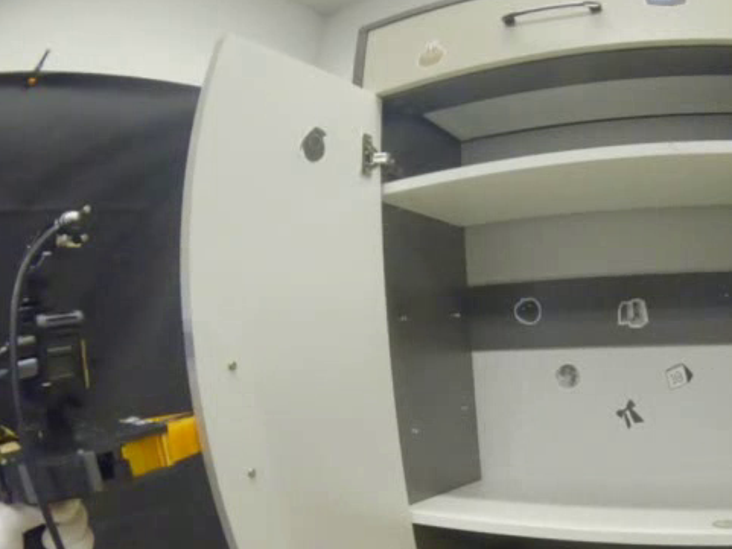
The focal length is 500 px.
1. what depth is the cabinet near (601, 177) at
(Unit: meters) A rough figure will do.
About 0.48 m from the camera.
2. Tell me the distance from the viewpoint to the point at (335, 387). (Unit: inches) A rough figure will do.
19 in from the camera.
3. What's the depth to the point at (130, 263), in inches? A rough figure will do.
That's 35 in.
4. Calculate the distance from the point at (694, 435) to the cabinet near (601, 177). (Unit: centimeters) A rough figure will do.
Straight line: 43 cm.
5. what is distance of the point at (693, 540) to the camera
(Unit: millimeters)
The depth is 359 mm.
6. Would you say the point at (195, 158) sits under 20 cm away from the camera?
No.
